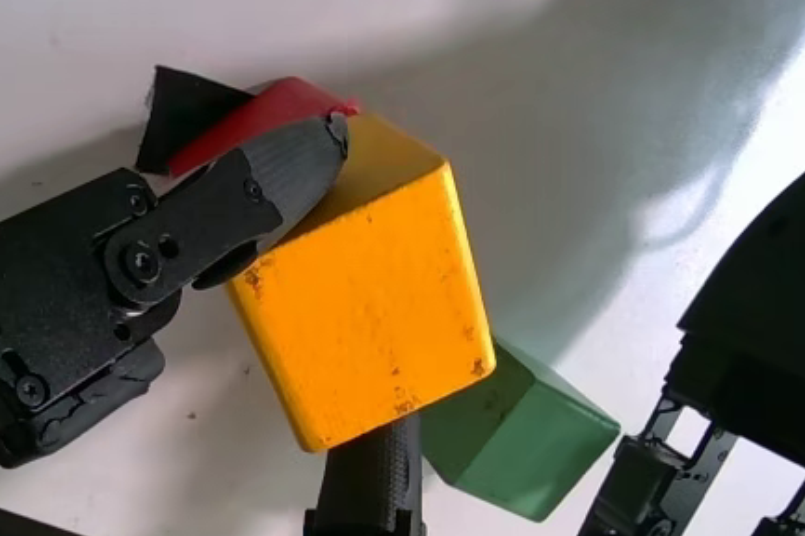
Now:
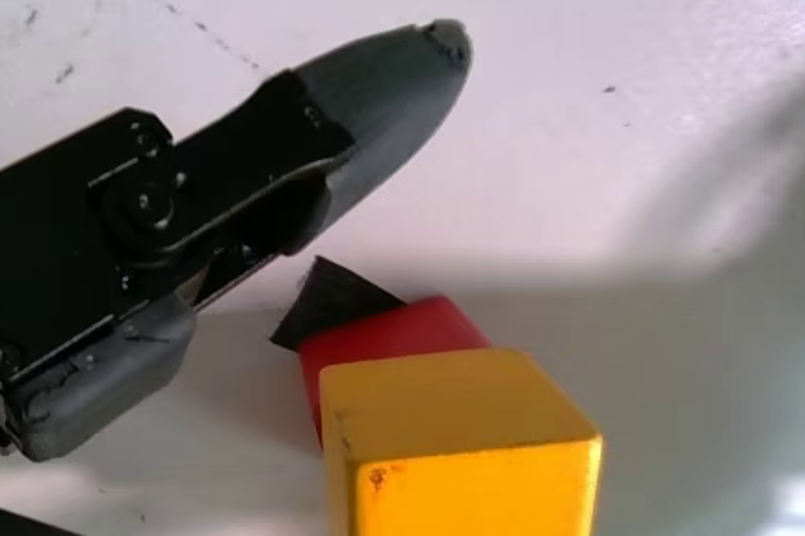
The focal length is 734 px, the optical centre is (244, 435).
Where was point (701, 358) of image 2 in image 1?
[548, 88]
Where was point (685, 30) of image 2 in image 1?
out of view
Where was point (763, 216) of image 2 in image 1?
out of view
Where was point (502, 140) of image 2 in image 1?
out of view
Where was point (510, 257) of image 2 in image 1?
[346, 24]
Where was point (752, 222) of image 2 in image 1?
out of view
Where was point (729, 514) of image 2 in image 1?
[604, 239]
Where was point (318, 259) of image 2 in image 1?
[159, 69]
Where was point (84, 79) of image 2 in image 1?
out of view
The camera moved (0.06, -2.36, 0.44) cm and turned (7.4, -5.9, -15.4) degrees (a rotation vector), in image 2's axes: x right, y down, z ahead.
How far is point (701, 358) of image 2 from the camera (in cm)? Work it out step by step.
Match in image 1: (548, 88)
Lens distortion: small
Corrected for the turn = (548, 88) rotated by (-7.4, 5.9, 15.4) degrees = (695, 284)
Shift in y = 284 - 358 = -74 px
Pixels from centre = 284 - 435 = -151 px
Depth = (focal length × move down - pixels from centre × move ahead) / shift = (734 × (-2.36) - (-151) × 0.44) / (-74) = (-1732.24 - (-66.44)) / (-74) = -1665.8 / (-74) = 22.5 cm
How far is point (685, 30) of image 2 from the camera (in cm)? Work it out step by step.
Match in image 1: out of view, so can't triangulate
Depth by eye ≈ 18.3 cm
